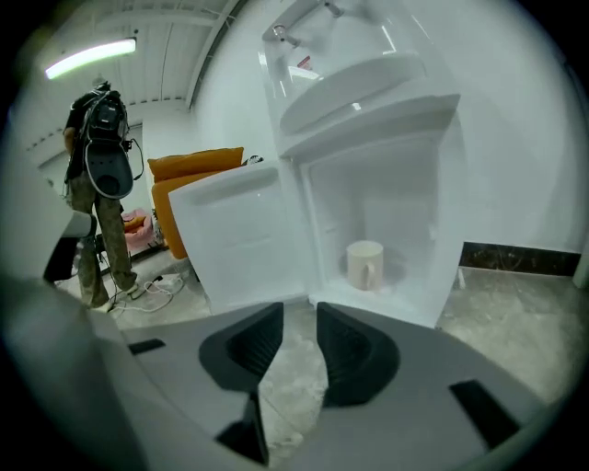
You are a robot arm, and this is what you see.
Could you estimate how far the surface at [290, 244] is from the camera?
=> approx. 340 millimetres
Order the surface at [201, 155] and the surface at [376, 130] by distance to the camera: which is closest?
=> the surface at [376, 130]
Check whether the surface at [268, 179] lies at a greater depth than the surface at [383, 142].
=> yes
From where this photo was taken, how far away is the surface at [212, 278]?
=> approx. 325 millimetres
